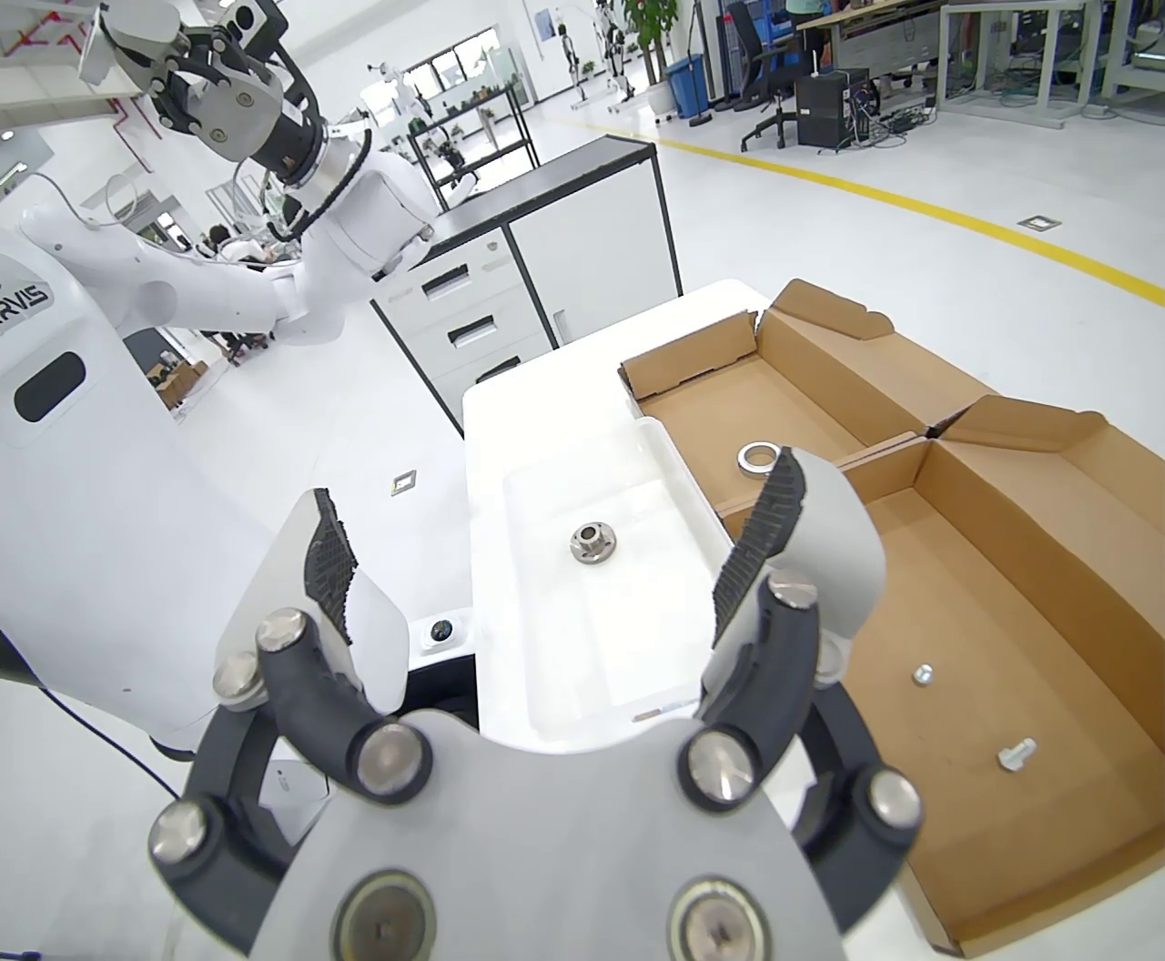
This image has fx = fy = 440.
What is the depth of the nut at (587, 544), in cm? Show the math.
Actual size ≈ 5.3 cm
Endpoints: (572, 550), (614, 536)
Size in the image = sqrt((614 - 572)^2 + (550 - 536)^2) = 44 px
Depth = focal length * actual size / size in the image = 440 * 5.3 / 44 = 53.0 cm
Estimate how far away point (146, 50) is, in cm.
26.7
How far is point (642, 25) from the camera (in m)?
4.400
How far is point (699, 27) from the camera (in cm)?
412.8
